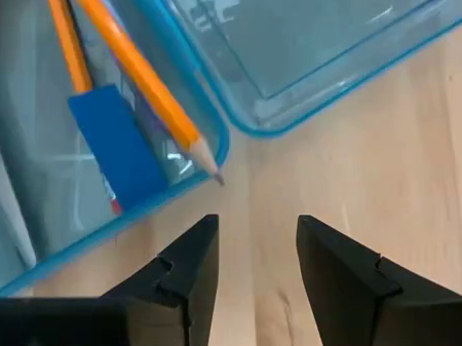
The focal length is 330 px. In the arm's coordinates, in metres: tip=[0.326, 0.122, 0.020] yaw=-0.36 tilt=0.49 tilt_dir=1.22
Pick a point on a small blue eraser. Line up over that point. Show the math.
Small blue eraser: at (114, 147)
Where the gripper would land: (255, 224)
Offset right in the picture ≈ -0.056 m
Offset up in the picture ≈ 0.029 m
Picture right, in the arm's axes = (cos(yaw), sin(yaw)) = (cos(-0.36), sin(-0.36)) = (0.936, -0.352)
Picture up, in the arm's axes = (-sin(yaw), cos(yaw)) = (0.352, 0.936)
Move = offset right · picture right + offset up · picture up = -0.056 · (0.936, -0.352) + 0.029 · (0.352, 0.936) = (-0.042, 0.047) m
Goal = tip + move = (0.326, 0.122) + (-0.042, 0.047) = (0.284, 0.169) m
Distance to move = √((-0.042)² + 0.047²) = 0.063 m
Lined up before the move (within 0.02 m)? 0.063 ≥ 0.02, so no
